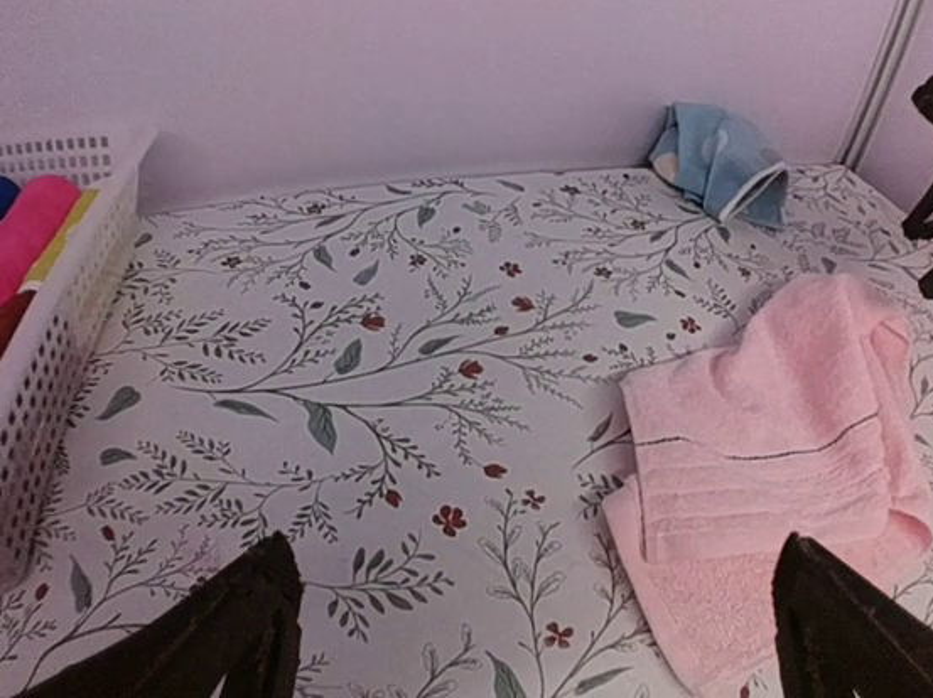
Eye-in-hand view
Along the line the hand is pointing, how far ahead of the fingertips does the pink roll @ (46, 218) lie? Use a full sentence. Moving straight along its axis, the tool tip reaches the level of the pink roll @ (46, 218) after 21.4 centimetres.
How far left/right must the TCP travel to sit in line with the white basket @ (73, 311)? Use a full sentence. The off-center distance of the white basket @ (73, 311) from the gripper centerline is 25.3 centimetres left.
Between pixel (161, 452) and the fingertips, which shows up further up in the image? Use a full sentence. Pixel (161, 452) is further up in the image.
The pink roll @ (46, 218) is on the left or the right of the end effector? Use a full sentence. To reach the pink roll @ (46, 218), the hand has to go left.
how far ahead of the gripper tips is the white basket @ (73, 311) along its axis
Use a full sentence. Ignoring sideways offset, the white basket @ (73, 311) is ahead of the fingertips along the approach axis by 15.2 centimetres.
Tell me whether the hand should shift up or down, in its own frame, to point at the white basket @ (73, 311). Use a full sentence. To aim directly at the white basket @ (73, 311), the end effector must shift, in its own frame, down.
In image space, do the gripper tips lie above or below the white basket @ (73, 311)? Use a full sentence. The gripper tips appear below the white basket @ (73, 311) in the picture.
